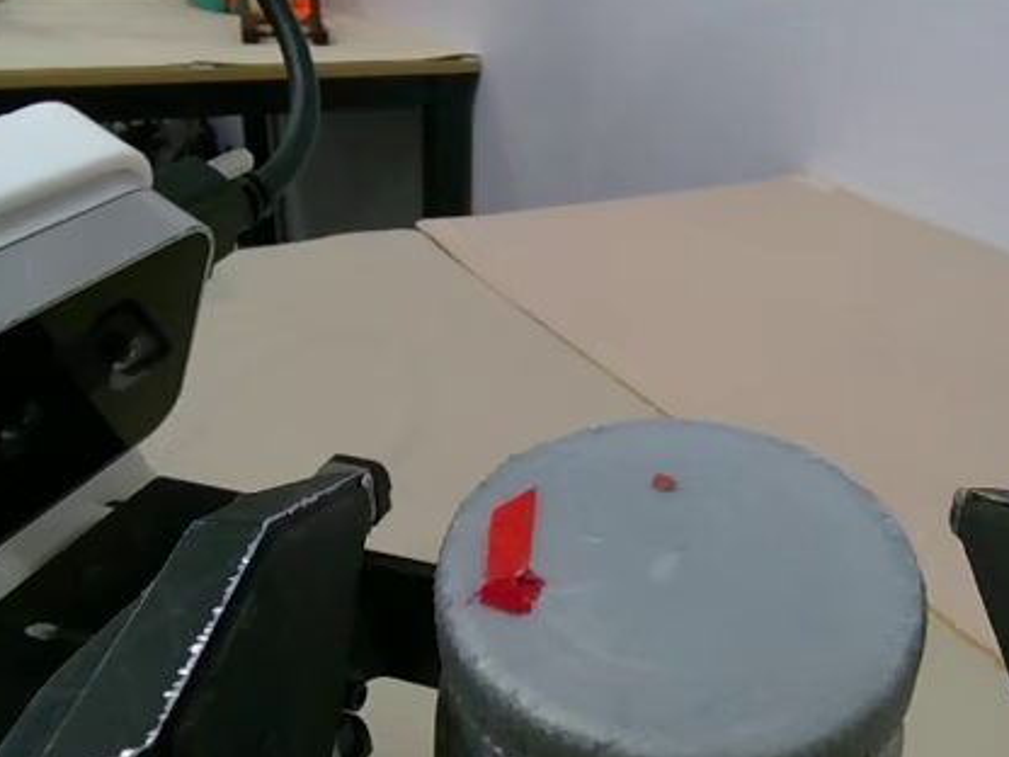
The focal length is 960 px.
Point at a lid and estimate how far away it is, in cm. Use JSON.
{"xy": [685, 607], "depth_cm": 8.1}
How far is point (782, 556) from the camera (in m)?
0.09
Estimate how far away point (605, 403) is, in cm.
48.3
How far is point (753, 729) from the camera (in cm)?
7.3
